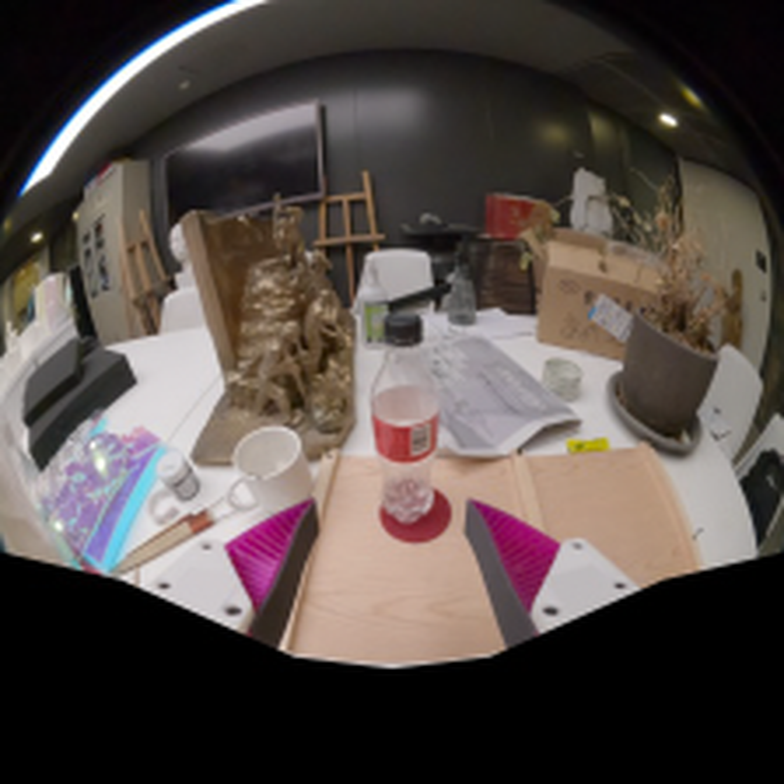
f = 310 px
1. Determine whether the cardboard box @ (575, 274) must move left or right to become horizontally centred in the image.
Left
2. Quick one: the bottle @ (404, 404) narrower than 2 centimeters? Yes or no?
No
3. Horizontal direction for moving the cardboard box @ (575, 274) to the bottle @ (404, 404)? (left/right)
Left
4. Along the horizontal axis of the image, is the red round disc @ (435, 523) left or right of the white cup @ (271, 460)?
Right
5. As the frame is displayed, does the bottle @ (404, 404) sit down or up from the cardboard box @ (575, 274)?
Down
